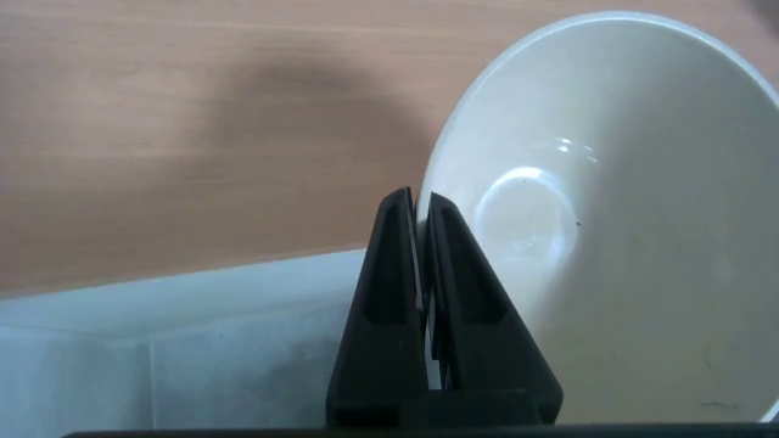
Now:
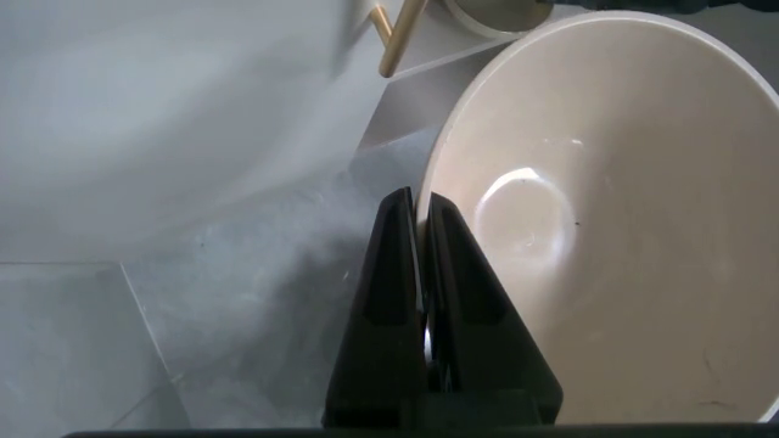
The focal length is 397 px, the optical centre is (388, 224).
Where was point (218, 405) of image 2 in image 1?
out of view
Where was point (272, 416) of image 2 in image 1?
out of view
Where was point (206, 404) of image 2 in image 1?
out of view
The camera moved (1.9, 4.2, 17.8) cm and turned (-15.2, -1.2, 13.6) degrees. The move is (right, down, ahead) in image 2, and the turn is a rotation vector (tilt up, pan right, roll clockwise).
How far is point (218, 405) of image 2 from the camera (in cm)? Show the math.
Same point in image 1: out of view, so can't triangulate
Estimated depth ≈ 73.8 cm
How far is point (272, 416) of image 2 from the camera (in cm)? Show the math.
Same point in image 1: out of view, so can't triangulate
Estimated depth ≈ 76.4 cm
